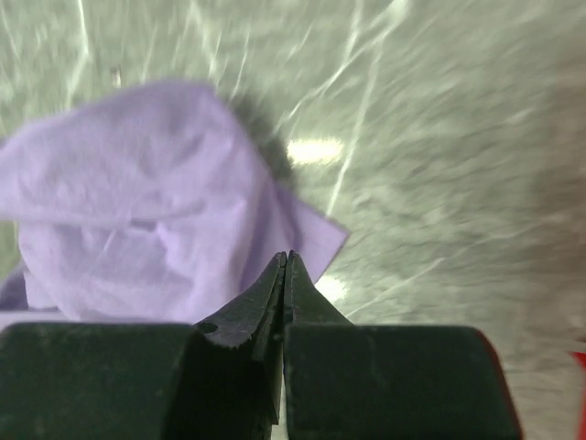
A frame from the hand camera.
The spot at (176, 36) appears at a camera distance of 0.28 meters.
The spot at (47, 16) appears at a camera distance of 0.32 meters.
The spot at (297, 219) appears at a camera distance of 0.27 meters.
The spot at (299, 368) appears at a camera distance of 0.03 meters.
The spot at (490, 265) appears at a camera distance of 0.23 meters.
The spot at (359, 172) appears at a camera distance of 0.25 meters.
